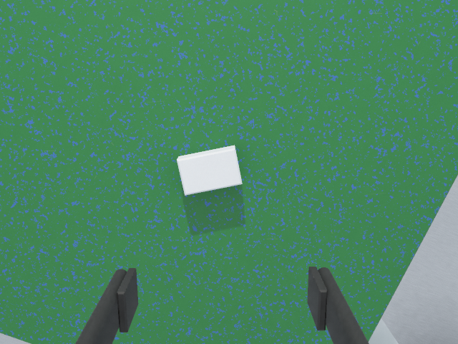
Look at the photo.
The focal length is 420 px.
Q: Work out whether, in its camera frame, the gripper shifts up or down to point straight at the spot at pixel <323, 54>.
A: Up.
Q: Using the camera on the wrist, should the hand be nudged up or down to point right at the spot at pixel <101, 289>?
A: Down.
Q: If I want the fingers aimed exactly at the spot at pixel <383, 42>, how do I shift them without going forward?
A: 13.1 cm to the right, 8.8 cm up.
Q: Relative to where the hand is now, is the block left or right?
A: Left.
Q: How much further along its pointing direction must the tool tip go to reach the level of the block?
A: About 22.1 cm.
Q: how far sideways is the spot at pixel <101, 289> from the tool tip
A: 11.3 cm to the left.
